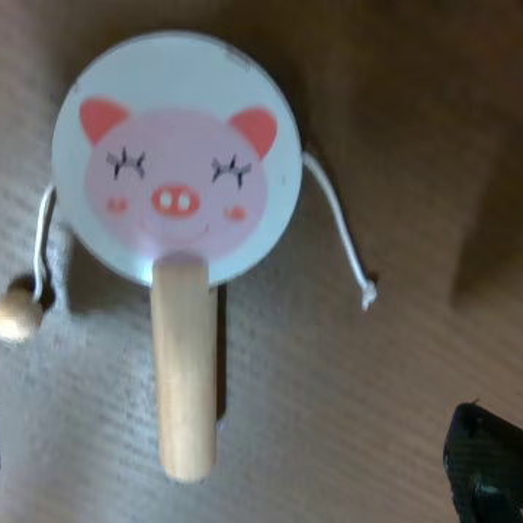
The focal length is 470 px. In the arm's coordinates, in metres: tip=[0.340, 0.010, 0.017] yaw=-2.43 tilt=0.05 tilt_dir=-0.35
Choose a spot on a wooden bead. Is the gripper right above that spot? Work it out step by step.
Wooden bead: pixel (15, 311)
Spot straight below the gripper: (212, 382)
Error right in the image: about -0.047 m
Error up in the image: about 0.013 m
Image right, in the arm's axes = (cos(yaw), sin(yaw)) = (cos(-2.43), sin(-2.43)) = (-0.757, -0.653)
Image up, in the arm's axes = (-sin(yaw), cos(yaw)) = (0.653, -0.757)
Move = error right * image right + error up * image up = -0.047 * (-0.757, -0.653) + 0.013 * (0.653, -0.757) = (0.044, 0.021) m
Goal = tip + move = (0.340, 0.010) + (0.044, 0.021) = (0.384, 0.031) m
Length of the move = sqrt(0.044^2 + 0.021^2) = 0.049 m
Lined up (within 0.02 m)? 0.049 >= 0.02, so no
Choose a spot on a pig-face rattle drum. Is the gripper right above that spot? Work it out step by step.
Pig-face rattle drum: pixel (176, 144)
Spot straight below the gripper: (212, 382)
Error right in the image: about -0.007 m
Error up in the image: about 0.053 m
Image right, in the arm's axes = (cos(yaw), sin(yaw)) = (cos(-2.43), sin(-2.43)) = (-0.757, -0.653)
Image up, in the arm's axes = (-sin(yaw), cos(yaw)) = (0.653, -0.757)
Move = error right * image right + error up * image up = -0.007 * (-0.757, -0.653) + 0.053 * (0.653, -0.757) = (0.040, -0.036) m
Goal = tip + move = (0.340, 0.010) + (0.040, -0.036) = (0.380, -0.026) m
Length of the move = sqrt(0.040^2 + (-0.036)^2) = 0.054 m
Lined up (within 0.02 m)? 0.054 >= 0.02, so no
